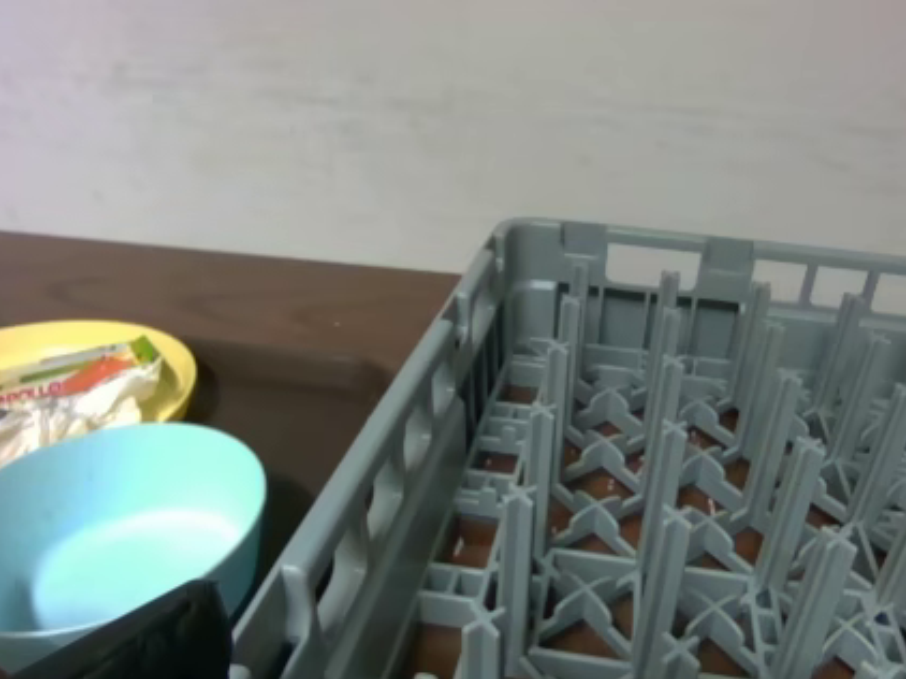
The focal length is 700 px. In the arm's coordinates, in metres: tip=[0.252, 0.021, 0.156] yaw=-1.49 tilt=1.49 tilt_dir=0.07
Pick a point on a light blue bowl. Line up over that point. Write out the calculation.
Light blue bowl: at (114, 516)
Spot straight below the gripper: below the image
Gap right in the image ≈ -0.194 m
Gap up in the image ≈ 0.175 m
Image right, in the arm's axes = (cos(yaw), sin(yaw)) = (cos(-1.49), sin(-1.49)) = (0.081, -0.997)
Image up, in the arm's axes = (-sin(yaw), cos(yaw)) = (0.997, 0.081)
Move = gap right × image right + gap up × image up = -0.194 × (0.081, -0.997) + 0.175 × (0.997, 0.081) = (0.159, 0.208) m
Target = tip + move = (0.252, 0.021) + (0.159, 0.208) = (0.411, 0.229) m
Length of the move = √(0.159² + 0.208²) = 0.262 m
Lined up before moving (within 0.02 m)? 0.262 ≥ 0.02, so no
